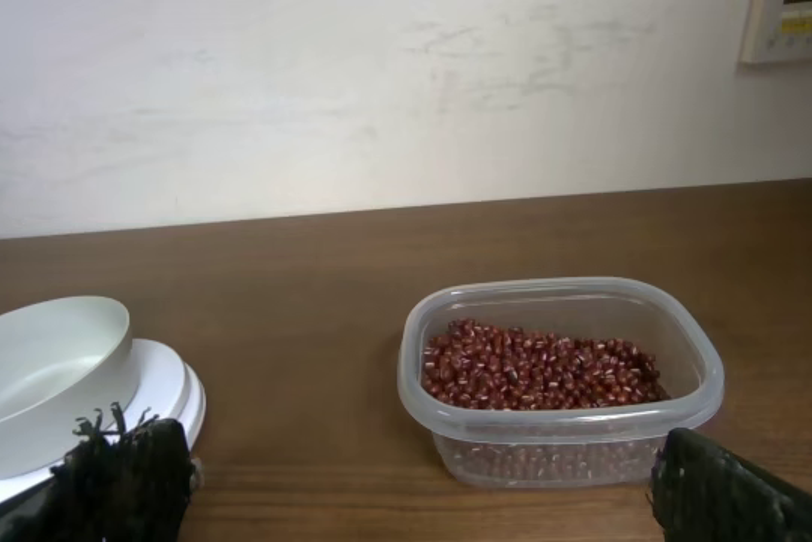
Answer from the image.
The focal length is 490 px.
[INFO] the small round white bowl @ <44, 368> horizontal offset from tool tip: Left: 261 millimeters
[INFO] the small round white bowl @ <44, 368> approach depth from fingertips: 196 millimeters
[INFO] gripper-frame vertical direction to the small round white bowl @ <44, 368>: Down
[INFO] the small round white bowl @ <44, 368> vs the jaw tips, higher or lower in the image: Higher
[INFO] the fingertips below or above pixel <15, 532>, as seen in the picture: Above
